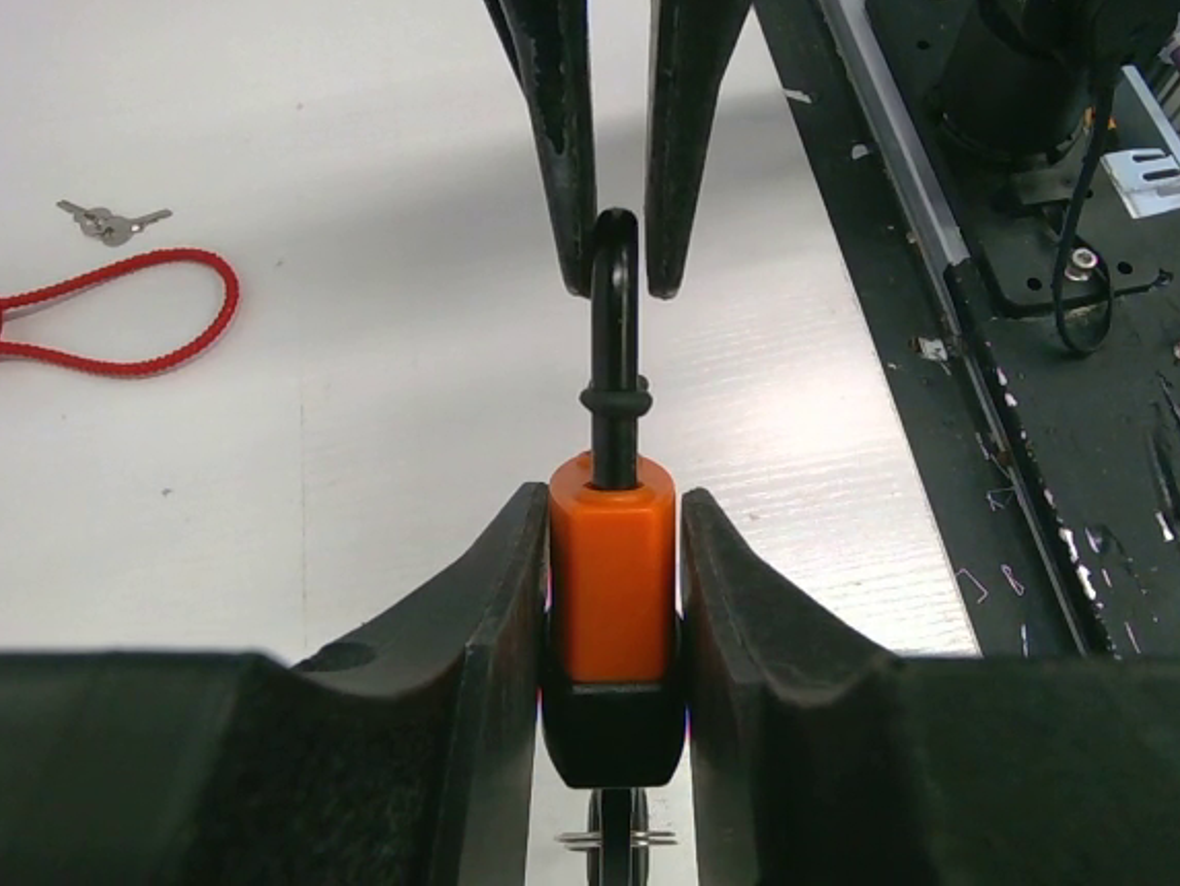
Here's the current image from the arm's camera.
I'm about to grab the orange lock. How wide is it in m?
Answer: 0.017
Give me a length estimate for the orange lock. (Unit: m)
Answer: 0.027
